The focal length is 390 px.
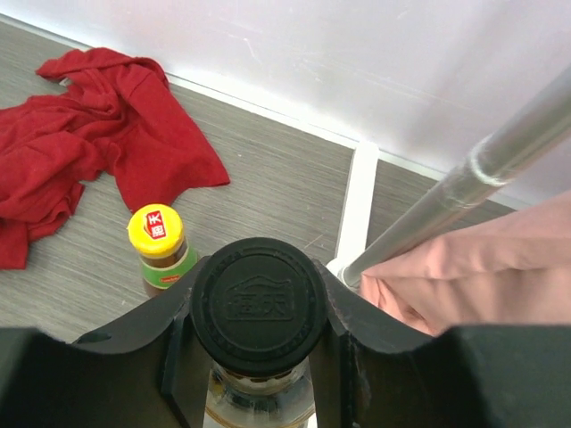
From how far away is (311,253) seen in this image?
439 millimetres

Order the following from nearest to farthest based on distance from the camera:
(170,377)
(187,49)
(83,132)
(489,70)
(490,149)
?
(170,377) → (490,149) → (489,70) → (83,132) → (187,49)

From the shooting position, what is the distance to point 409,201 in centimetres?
48.9

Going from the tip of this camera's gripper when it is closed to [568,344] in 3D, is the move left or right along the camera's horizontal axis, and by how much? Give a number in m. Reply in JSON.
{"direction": "right", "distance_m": 0.035}

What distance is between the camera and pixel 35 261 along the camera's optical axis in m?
0.394

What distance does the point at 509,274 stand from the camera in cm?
21.8

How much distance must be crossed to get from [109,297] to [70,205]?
116 millimetres

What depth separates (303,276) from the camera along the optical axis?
0.302ft

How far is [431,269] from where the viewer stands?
0.248m

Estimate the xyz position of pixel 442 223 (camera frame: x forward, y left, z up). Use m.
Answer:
(0.240, -0.096, -0.006)

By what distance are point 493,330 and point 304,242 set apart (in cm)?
41.2

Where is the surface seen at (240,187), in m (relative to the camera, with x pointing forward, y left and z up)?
(0.466, 0.055, 0.032)

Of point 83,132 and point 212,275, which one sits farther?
point 83,132

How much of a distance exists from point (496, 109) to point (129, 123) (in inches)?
16.61

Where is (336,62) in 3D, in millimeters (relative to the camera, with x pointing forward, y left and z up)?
(443, -58, 172)

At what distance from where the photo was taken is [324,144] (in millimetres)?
511

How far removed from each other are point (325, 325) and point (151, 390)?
0.134 ft

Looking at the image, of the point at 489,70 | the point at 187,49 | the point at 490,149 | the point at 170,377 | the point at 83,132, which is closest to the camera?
the point at 170,377

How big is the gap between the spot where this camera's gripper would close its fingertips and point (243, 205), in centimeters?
31.1

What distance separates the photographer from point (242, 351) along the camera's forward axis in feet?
0.271

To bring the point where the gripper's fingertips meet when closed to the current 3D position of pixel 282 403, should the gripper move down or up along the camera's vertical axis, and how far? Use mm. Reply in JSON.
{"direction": "down", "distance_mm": 49}

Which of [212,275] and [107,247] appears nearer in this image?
[212,275]

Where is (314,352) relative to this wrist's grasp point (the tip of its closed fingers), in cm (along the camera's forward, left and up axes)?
(-4.3, -1.8, -1.8)

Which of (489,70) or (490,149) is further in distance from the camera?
(489,70)

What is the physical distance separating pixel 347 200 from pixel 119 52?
1.261 feet

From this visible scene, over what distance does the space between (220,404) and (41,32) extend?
0.611 meters

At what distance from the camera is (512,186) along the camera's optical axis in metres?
0.511
